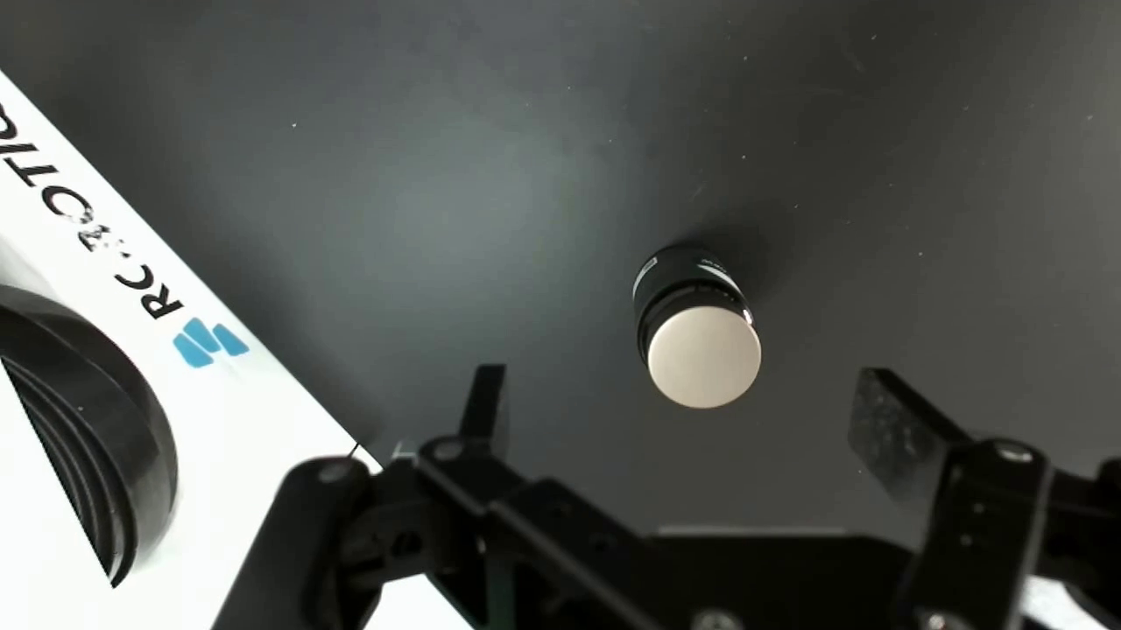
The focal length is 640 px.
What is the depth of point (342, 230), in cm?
42.8
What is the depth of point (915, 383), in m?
0.43
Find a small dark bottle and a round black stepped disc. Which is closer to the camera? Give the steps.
Small dark bottle: at (697, 330), depth ≈ 30.8 cm
Round black stepped disc: at (131, 446), depth ≈ 34.4 cm
Comparison: 30.8 < 34.4
Answer: small dark bottle
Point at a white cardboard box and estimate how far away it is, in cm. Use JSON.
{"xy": [253, 403], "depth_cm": 43.2}
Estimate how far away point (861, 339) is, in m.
0.43
